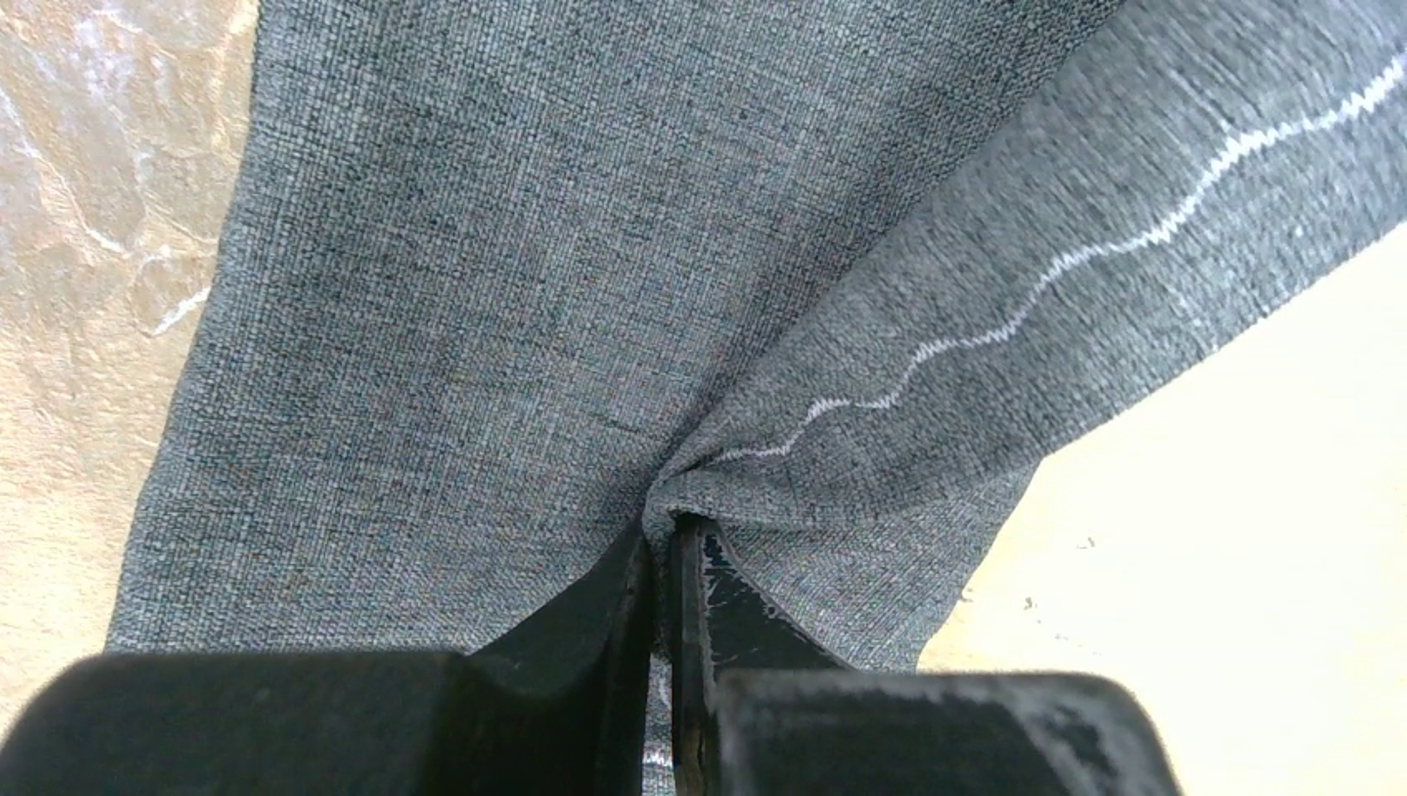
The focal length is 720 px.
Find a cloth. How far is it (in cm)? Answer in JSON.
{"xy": [745, 264], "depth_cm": 13.0}
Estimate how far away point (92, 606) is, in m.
0.15
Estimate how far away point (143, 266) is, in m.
0.13
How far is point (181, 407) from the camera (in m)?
0.12
